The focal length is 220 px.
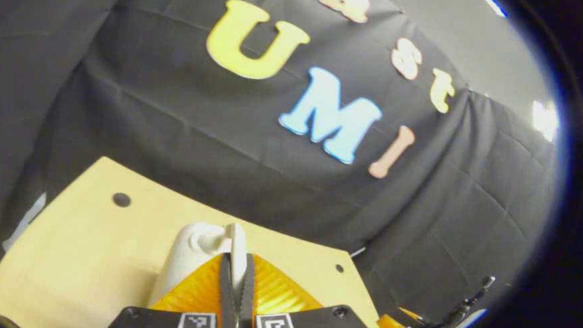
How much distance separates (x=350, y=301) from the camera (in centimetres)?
71.9

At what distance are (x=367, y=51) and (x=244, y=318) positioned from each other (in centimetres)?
110.1

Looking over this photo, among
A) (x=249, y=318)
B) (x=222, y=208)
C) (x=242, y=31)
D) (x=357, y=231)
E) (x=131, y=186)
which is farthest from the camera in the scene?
(x=357, y=231)

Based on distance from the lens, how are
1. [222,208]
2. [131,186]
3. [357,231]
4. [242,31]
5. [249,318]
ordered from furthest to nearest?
[357,231] → [222,208] → [242,31] → [131,186] → [249,318]

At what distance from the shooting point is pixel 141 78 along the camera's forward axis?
26.31 inches

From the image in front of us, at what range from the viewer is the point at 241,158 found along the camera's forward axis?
900mm

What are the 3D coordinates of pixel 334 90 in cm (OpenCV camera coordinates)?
(20.4, -35.5, 88.3)

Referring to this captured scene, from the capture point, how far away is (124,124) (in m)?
0.719

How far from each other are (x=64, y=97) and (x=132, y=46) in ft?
1.504

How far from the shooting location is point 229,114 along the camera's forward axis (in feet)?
2.696

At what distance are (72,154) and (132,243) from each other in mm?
834

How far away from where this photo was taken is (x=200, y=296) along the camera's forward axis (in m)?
0.078

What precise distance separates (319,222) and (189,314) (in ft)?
3.682

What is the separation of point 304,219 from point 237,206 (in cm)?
36.2

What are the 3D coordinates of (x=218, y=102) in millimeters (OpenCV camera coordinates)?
(-284, -281, 794)

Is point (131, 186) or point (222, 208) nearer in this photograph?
point (131, 186)

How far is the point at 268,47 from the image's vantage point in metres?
0.754

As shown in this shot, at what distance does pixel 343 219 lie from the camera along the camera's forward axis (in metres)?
1.147

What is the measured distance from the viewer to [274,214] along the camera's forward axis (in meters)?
1.044

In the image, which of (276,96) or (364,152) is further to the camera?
(364,152)

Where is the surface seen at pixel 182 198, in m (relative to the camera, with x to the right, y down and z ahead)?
(-0.386, 0.148, 0.691)

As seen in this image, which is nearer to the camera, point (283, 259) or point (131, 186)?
point (131, 186)

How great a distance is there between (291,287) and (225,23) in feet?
3.142
